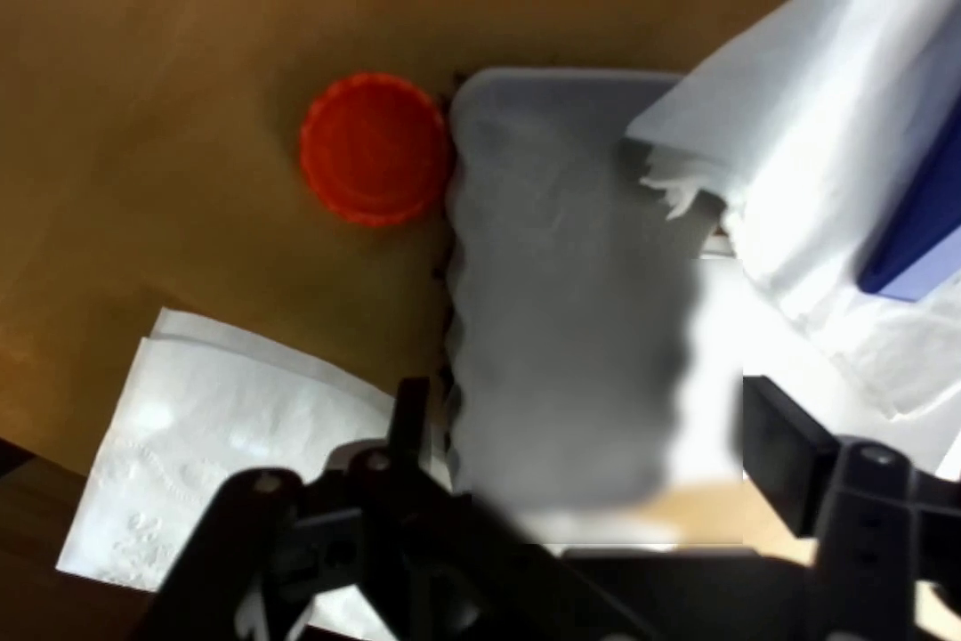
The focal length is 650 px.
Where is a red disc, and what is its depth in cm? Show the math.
Location: (375, 150)
Edges: (375, 73), (375, 225)
Size in the image = 225 - 73 = 152 px
Actual size ≈ 3.2 cm
Distance from the camera = focal length · actual size / size in the image = 650 · 3.2 / 152 = 13.7 cm
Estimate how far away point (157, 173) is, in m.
0.139
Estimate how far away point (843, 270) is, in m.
0.170
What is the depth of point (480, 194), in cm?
13.0
